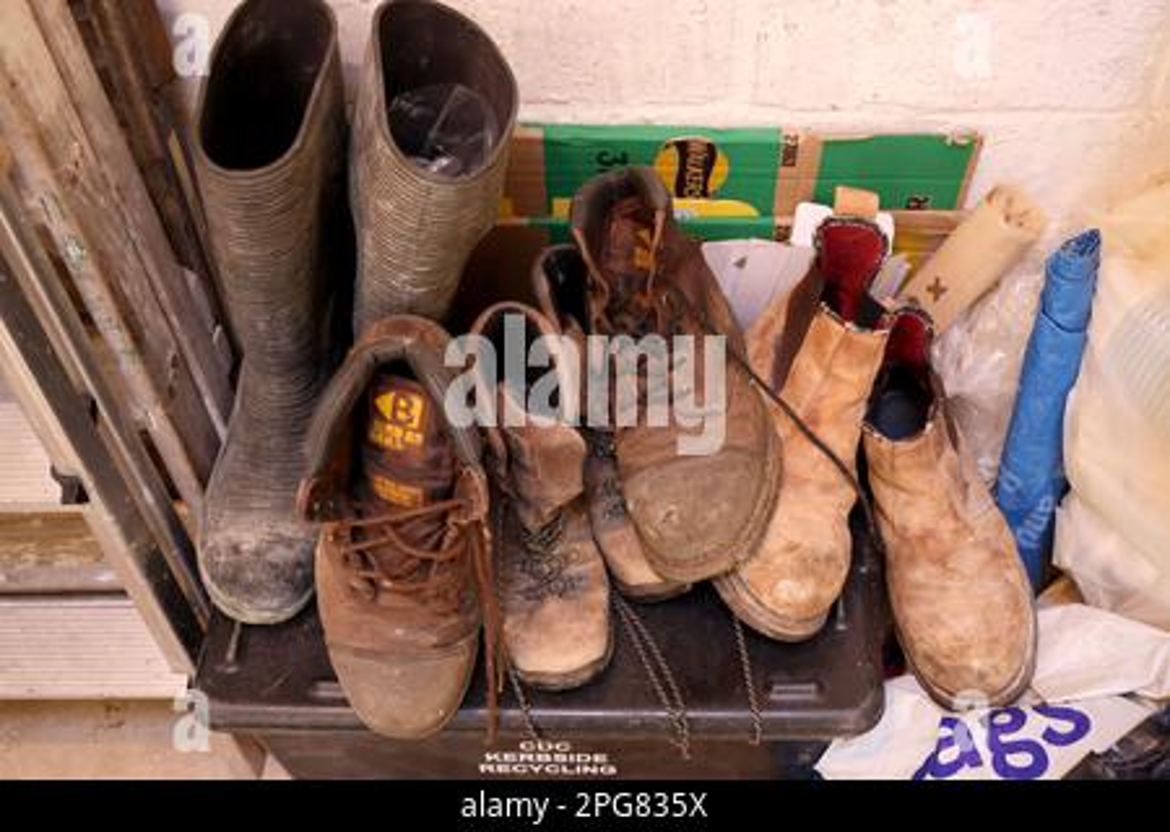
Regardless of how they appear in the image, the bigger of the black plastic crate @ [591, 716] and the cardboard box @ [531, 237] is the black plastic crate.
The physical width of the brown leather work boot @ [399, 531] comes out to 4 in.
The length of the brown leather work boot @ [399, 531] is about 11 in.
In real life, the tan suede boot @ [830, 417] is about 12 in long.
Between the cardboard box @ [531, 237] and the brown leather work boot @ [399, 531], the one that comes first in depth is the brown leather work boot.
